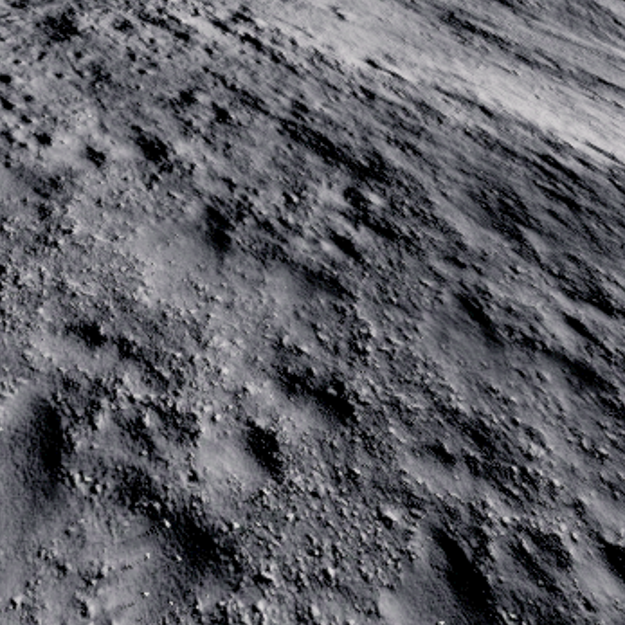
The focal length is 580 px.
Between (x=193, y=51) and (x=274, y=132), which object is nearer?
(x=274, y=132)

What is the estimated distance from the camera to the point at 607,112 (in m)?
24.1

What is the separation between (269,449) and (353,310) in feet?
8.55

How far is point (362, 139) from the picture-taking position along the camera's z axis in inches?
509

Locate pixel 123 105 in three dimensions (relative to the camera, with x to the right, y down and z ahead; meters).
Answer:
(-3.47, -3.94, 11.35)

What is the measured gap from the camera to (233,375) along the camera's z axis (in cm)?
681

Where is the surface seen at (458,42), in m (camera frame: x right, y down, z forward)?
(7.63, -14.08, 28.46)

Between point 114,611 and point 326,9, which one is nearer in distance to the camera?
point 114,611

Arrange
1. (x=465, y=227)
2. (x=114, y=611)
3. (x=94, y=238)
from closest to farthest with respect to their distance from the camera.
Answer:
(x=114, y=611)
(x=94, y=238)
(x=465, y=227)

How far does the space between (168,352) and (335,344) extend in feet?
6.67

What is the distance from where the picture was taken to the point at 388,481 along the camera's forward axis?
20.3 ft

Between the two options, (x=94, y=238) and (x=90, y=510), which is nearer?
(x=90, y=510)

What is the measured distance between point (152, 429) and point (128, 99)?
788 cm

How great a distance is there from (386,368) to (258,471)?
2235 mm

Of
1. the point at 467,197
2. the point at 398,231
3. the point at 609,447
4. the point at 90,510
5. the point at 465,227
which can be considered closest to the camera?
the point at 90,510

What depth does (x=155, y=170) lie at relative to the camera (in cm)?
970

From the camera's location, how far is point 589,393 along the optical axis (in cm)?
791

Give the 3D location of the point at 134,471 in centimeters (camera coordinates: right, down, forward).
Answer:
(-159, 144, 571)

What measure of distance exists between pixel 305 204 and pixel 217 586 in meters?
6.46

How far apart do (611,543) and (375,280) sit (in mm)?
4671

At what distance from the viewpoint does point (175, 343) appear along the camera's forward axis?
697cm

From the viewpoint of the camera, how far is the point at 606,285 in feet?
34.2

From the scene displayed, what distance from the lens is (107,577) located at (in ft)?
16.5
